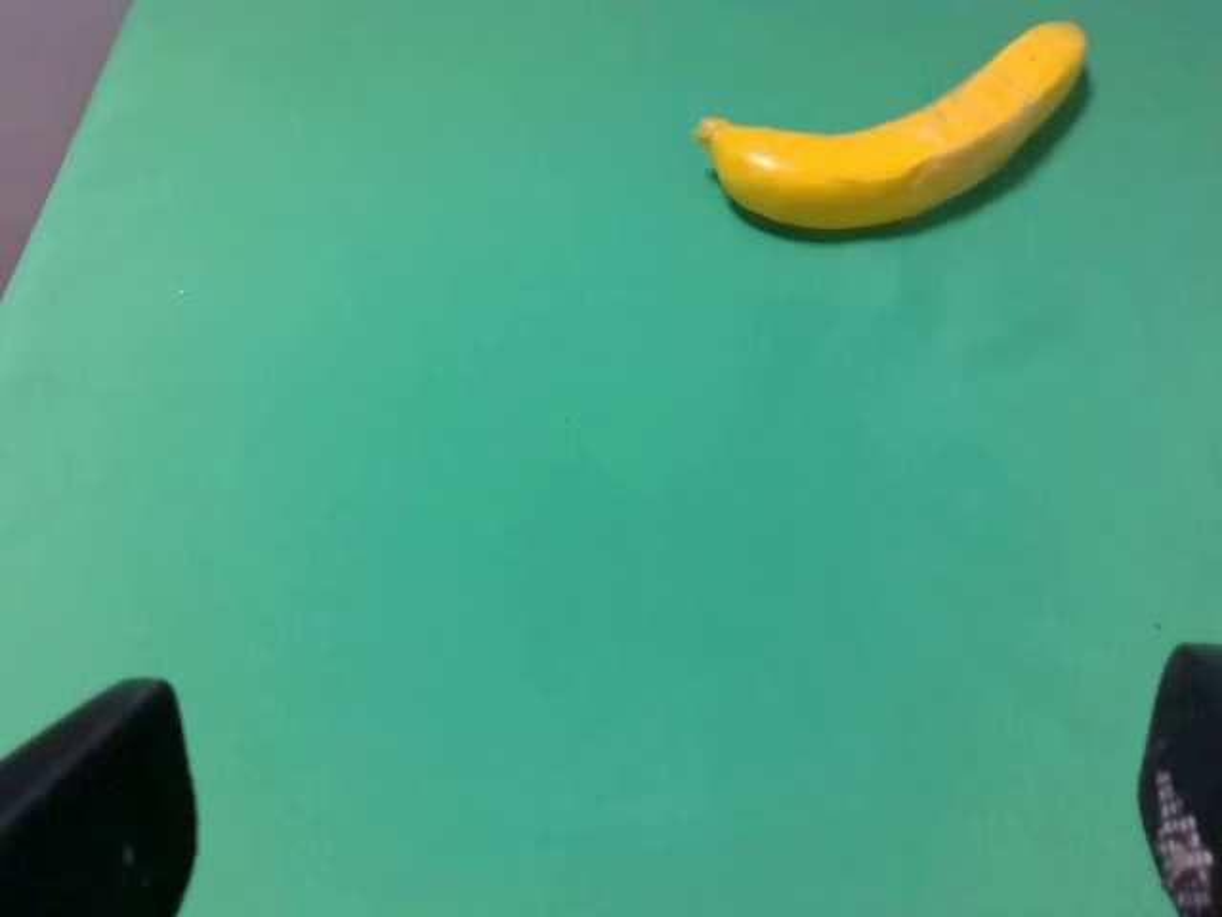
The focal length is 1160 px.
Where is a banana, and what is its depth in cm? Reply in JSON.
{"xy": [875, 176], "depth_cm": 44.8}
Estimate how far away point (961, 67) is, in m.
0.52
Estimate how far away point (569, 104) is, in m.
0.51
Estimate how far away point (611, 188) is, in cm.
48.5
